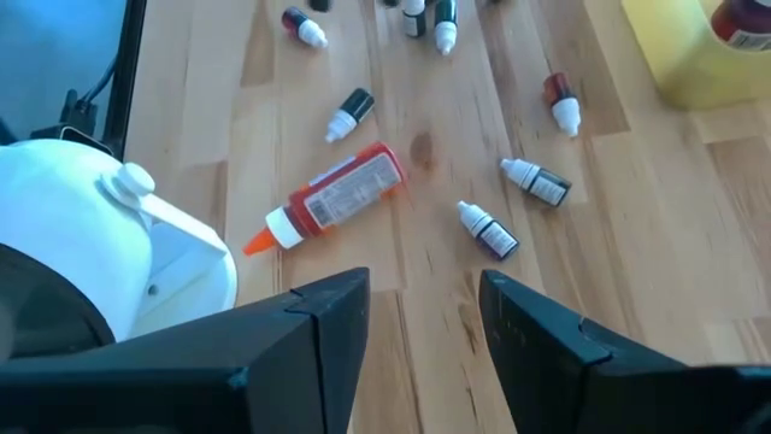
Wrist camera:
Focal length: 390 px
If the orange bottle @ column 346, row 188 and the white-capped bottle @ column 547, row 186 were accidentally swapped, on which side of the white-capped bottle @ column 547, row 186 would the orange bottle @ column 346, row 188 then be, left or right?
Right

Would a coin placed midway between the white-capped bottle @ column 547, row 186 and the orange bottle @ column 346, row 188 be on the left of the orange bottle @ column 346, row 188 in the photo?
No

